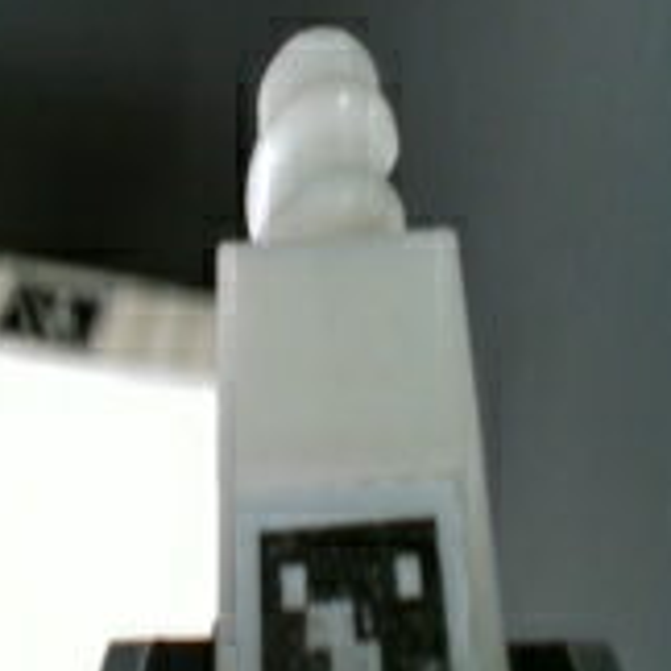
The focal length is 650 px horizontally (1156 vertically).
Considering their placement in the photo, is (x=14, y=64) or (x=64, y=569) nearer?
(x=14, y=64)

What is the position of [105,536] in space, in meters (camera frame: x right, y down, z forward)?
(-0.064, 0.031, 0.179)

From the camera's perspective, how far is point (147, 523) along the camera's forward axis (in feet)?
0.589

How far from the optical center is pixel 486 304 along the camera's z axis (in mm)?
183

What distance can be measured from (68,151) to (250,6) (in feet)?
0.164

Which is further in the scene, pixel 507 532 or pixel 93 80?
pixel 507 532

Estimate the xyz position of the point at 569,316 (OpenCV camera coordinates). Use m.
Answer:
(0.065, -0.003, 0.186)

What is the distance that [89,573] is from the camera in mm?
181

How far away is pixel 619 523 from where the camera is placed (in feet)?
0.666

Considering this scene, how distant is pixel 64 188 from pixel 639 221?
0.153 meters

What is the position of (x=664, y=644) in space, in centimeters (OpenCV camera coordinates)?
(10.5, 5.6, 21.5)

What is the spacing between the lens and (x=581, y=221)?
18.1cm

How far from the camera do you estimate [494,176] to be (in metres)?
0.175

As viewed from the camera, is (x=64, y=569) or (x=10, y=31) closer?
(x=10, y=31)

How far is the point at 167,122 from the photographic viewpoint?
16.3 centimetres

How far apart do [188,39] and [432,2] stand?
61mm

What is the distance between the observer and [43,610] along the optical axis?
7.16 inches

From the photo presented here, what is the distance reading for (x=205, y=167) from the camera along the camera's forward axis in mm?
166

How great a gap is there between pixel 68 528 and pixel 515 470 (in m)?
0.128

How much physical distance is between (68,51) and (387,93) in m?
0.079
